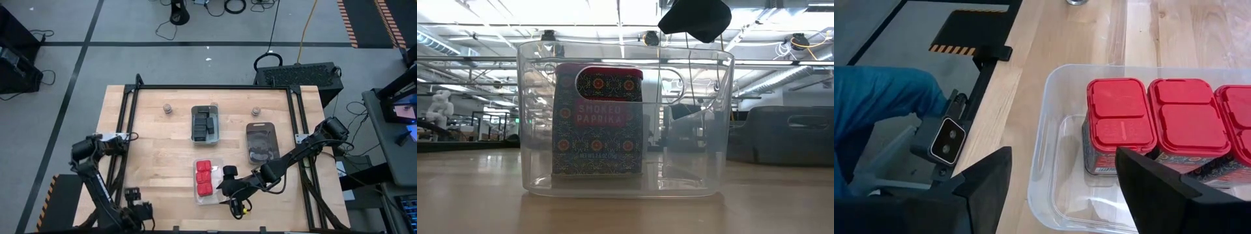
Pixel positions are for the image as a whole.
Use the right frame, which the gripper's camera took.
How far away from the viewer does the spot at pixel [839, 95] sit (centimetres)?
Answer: 60.2
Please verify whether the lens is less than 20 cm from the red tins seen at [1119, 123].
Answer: Yep
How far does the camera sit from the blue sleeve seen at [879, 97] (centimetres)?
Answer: 66.5
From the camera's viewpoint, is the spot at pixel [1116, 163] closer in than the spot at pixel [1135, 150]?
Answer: Yep
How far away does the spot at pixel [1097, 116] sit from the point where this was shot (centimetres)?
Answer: 16.2
